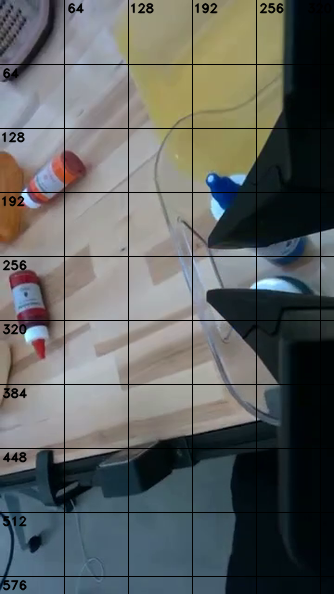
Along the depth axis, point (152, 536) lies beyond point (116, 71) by 881 millimeters.
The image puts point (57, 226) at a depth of 403 millimeters.
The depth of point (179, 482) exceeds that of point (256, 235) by 1111 millimeters.
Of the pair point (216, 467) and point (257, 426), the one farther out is point (216, 467).
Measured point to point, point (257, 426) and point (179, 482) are 1161 millimeters apart.
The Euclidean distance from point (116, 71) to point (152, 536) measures 1552 millimeters.
